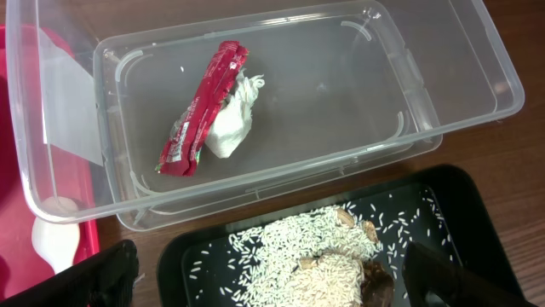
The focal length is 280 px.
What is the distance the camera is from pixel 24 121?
0.145 m

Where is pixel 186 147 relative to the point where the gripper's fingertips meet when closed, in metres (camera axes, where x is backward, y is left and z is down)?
(-0.118, 0.064, -0.039)

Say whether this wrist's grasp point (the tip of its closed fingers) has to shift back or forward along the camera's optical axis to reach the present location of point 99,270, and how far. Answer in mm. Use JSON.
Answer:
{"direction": "back", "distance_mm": 21}

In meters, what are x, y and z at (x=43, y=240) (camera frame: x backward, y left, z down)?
(-0.214, 0.178, 0.068)

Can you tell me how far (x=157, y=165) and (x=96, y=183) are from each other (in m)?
0.048

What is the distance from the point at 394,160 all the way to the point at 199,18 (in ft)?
0.814

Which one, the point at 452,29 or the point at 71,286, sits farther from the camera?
the point at 452,29

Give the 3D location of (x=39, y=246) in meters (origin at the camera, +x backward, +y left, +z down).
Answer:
(-0.213, 0.179, 0.073)

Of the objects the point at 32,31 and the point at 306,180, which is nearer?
the point at 32,31

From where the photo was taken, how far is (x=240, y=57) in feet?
0.815

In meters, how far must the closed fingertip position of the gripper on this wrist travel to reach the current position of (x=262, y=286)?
0.153

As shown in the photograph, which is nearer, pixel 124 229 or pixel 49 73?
pixel 49 73

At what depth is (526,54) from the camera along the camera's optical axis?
32.7cm

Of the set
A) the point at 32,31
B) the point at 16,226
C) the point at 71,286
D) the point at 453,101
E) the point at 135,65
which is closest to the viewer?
the point at 71,286

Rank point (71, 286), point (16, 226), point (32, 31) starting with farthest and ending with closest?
point (16, 226) → point (32, 31) → point (71, 286)

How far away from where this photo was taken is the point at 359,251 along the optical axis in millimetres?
238

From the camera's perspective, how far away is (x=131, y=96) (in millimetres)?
260

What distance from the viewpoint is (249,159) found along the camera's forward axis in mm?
259

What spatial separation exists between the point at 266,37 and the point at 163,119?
0.139 meters

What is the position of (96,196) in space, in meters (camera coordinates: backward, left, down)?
(-0.217, 0.137, 0.035)

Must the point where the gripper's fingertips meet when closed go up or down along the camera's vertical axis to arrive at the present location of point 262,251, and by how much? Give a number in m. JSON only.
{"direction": "down", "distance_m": 0.049}

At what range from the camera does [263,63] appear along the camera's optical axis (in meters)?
0.289

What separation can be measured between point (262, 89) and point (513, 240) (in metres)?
0.283

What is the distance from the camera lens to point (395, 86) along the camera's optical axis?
11.87 inches

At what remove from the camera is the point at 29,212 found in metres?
0.221

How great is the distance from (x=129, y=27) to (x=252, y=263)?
260mm

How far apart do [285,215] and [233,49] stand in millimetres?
154
